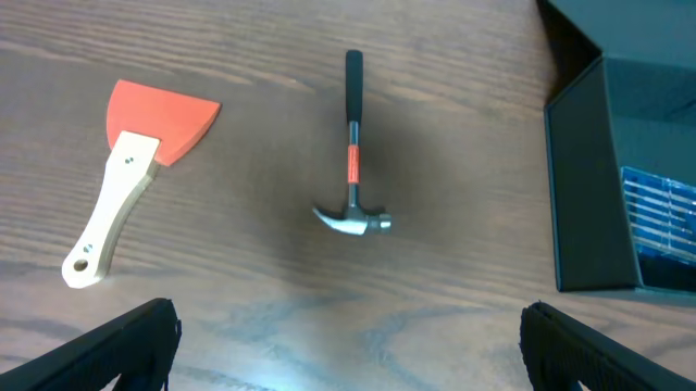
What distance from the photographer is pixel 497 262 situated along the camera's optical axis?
0.300m

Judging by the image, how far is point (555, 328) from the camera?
8.0 centimetres

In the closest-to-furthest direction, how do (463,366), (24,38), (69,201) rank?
1. (463,366)
2. (69,201)
3. (24,38)

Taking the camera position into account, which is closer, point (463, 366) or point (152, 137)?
point (463, 366)

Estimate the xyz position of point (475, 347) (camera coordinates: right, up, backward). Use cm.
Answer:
(9.9, -12.0, -27.9)

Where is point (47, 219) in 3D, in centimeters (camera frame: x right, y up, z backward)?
(-25.1, -2.0, -28.9)

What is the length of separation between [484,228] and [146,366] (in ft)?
0.919

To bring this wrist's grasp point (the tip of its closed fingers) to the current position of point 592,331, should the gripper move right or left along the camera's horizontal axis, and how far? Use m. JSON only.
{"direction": "right", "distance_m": 0.053}

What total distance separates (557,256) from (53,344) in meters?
0.407

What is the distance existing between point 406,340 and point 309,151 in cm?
18.0

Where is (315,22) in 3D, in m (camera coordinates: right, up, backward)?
(-0.036, 0.180, -0.364)

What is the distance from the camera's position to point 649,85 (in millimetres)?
299

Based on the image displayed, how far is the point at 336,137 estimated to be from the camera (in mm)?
326

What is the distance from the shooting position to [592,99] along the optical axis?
0.917ft

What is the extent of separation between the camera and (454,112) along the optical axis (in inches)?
13.45

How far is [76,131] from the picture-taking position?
313 millimetres

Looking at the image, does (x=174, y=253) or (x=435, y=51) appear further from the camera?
(x=435, y=51)

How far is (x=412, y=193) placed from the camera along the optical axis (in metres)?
0.314

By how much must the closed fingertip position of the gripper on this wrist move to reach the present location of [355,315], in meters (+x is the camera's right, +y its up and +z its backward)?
(0.004, -0.061, -0.185)

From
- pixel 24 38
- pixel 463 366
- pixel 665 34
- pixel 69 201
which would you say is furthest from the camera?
pixel 24 38

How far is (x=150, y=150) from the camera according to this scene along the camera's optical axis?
0.975ft

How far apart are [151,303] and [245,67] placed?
303 millimetres

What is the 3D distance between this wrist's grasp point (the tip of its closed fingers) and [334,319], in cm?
19.5

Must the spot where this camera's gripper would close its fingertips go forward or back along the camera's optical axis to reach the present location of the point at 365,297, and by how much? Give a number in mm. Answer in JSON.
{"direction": "forward", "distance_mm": 190}

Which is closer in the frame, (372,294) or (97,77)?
(372,294)

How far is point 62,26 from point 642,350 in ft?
1.979

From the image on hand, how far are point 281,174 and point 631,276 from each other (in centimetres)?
26.9
